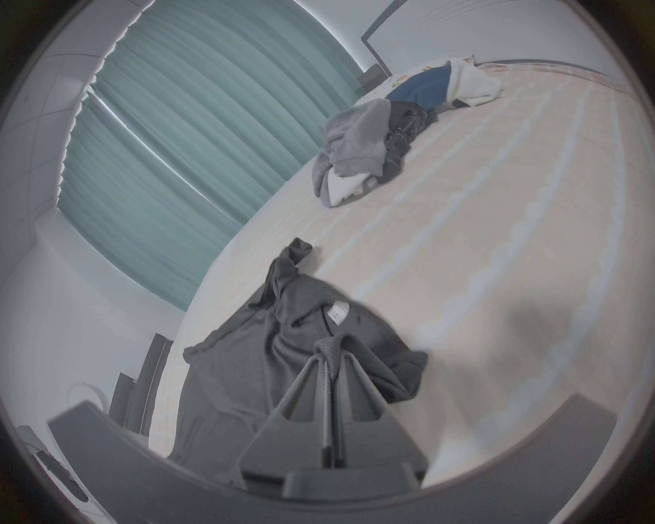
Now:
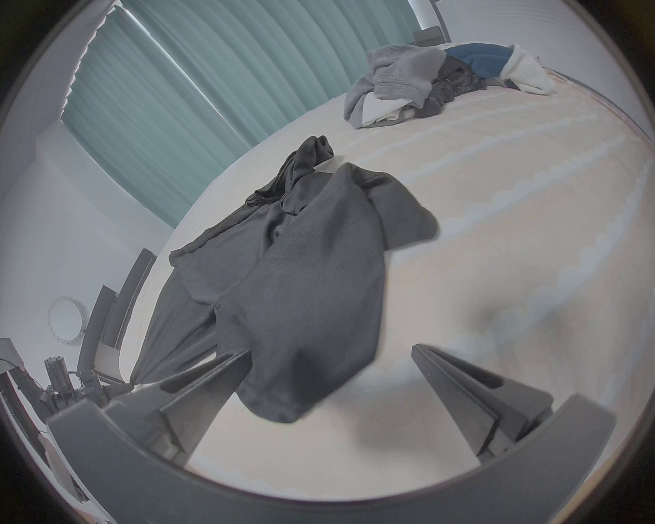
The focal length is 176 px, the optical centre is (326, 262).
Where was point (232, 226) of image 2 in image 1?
[236, 328]
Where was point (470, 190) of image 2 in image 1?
[445, 278]
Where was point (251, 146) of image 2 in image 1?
[242, 223]
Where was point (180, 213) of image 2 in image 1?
[187, 296]
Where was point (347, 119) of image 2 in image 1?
[318, 196]
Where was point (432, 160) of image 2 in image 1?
[403, 245]
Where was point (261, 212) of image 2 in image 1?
[259, 318]
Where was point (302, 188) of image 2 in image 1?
[289, 299]
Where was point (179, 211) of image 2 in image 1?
[186, 294]
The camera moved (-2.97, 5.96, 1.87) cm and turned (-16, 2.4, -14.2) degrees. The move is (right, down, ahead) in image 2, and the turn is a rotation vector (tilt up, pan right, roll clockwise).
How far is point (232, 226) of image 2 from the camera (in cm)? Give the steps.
Match in image 1: (236, 328)
Lens distortion: too large to triangulate
Depth by eye: about 30.1 cm
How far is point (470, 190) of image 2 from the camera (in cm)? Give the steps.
Match in image 1: (445, 278)
Lens distortion: too large to triangulate
Depth by eye: about 11.5 cm
